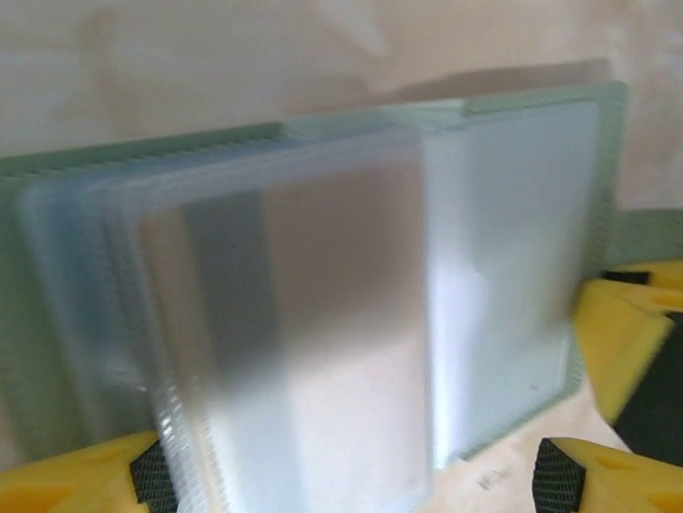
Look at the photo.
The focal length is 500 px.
The surface at (185,324) closer than the surface at (491,269)? (yes/no)
yes
The surface at (521,470) closer than the surface at (205,268)? (yes/no)
no
The surface at (454,437) closer than the surface at (250,222)? (yes/no)
no
How far does the camera sit from the surface at (63,410)?
9.4 centimetres
Distance of the surface at (185,324) relative to the surface at (205,268)?
1.0 centimetres
Judging from the image, how far is the surface at (491,269) from the surface at (454,437)?
5.1 centimetres
Judging from the image, how far is the surface at (63,410) from the surface at (521,470)?
15.0 centimetres
